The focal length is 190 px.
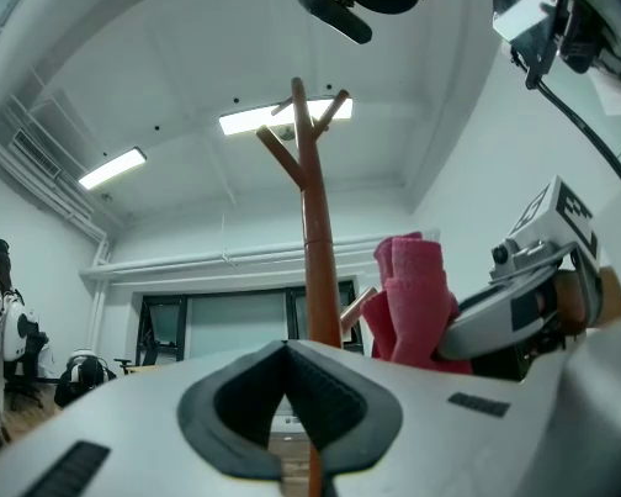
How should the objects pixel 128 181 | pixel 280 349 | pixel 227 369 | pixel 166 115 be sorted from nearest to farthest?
pixel 227 369
pixel 280 349
pixel 166 115
pixel 128 181

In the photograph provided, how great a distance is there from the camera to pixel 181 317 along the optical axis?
93.84 inches

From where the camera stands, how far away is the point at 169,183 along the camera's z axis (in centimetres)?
218.5

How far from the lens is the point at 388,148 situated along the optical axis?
2274mm

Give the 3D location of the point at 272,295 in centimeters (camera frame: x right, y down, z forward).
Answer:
(-52.9, 67.6, 257.4)

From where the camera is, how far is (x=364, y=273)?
96.96 inches

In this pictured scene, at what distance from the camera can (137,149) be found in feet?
4.256

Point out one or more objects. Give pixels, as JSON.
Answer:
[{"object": "pole", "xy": [311, 232]}, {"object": "cloth", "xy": [415, 294]}]

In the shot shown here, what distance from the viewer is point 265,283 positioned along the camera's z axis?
2.268 meters

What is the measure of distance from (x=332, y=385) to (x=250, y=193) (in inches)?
114.41

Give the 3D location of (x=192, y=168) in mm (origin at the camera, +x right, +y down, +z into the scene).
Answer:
(-1557, -1110, 2099)

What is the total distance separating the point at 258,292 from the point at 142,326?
86.87 inches

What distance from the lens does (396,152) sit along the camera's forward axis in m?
2.335

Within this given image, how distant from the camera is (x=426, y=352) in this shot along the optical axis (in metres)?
0.099

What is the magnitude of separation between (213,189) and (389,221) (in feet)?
8.372

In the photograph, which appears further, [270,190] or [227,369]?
[270,190]

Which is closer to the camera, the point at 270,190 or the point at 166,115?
the point at 166,115

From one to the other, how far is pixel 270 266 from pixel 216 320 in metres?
1.221
